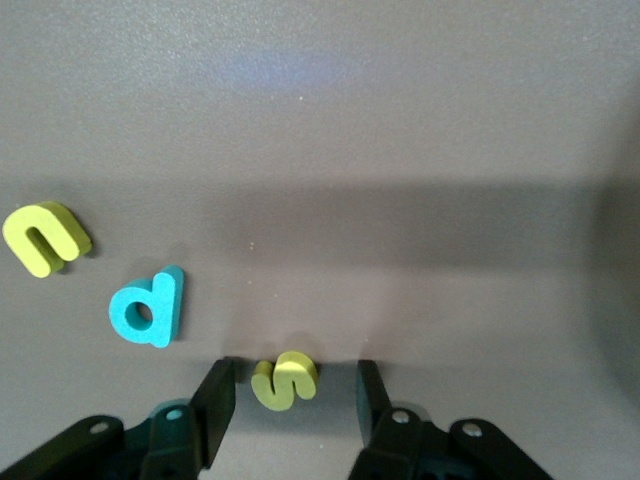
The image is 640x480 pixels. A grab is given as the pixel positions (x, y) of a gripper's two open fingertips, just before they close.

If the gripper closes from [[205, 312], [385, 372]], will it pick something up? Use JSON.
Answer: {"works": false, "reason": "slips"}

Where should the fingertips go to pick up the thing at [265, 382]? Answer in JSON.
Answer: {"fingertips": [[263, 335], [308, 416]]}

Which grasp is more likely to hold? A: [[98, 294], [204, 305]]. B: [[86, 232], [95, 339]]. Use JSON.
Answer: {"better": "A", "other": "misses"}

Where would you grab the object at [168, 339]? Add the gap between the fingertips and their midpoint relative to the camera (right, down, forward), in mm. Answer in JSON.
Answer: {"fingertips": [[90, 288], [210, 311]], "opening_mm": 48, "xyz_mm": [-66, 23, 148]}

